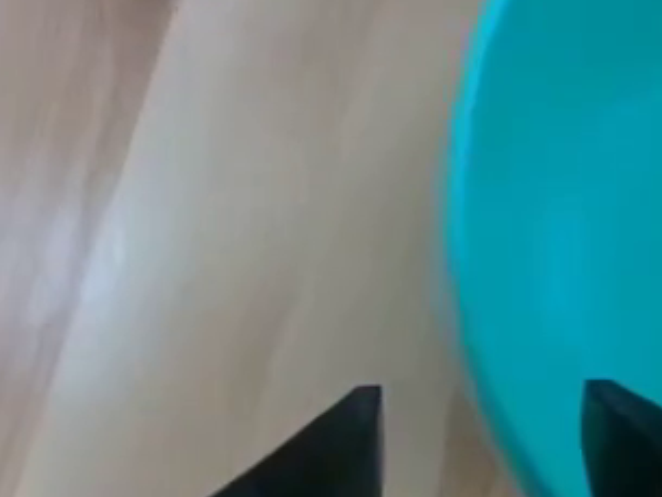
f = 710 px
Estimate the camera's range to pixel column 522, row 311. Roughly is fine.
It's about 15 centimeters away.
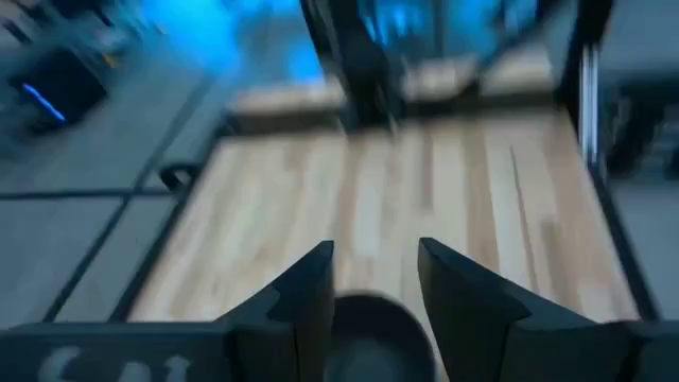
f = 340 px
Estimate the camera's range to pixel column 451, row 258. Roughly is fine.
It's about 9 centimeters away.
